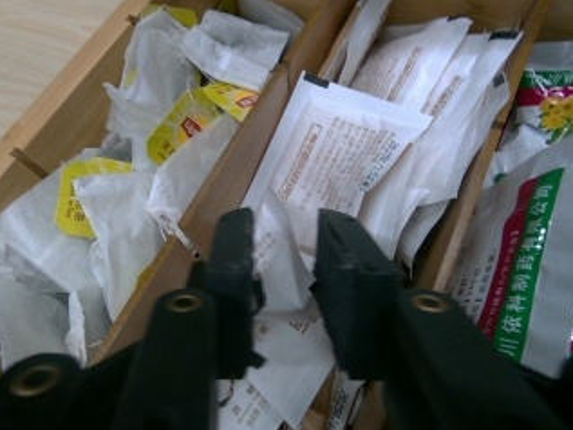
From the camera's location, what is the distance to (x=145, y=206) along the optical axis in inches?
5.21

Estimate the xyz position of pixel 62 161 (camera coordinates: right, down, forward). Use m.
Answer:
(-0.086, -0.020, 0.142)

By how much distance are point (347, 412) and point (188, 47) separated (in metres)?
0.149

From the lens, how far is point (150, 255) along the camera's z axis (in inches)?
5.08

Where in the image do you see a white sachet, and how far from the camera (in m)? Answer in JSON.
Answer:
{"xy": [338, 150], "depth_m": 0.139}

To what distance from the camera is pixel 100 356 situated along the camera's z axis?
83 mm

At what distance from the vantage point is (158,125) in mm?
138

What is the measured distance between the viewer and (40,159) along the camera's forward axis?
134 mm

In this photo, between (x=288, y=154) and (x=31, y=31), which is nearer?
(x=288, y=154)

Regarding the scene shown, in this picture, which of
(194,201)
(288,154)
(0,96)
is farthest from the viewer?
(0,96)

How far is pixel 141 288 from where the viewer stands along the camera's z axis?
107 millimetres

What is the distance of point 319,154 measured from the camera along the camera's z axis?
14.1 cm

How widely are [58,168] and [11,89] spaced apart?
156mm

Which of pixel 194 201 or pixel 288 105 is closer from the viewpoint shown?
pixel 194 201

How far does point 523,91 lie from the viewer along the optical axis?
15.8cm

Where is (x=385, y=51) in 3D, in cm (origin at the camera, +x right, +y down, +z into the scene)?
(4.2, -7.0, 17.1)

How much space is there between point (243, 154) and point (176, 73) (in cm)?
5.0

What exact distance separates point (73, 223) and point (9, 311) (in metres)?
0.035
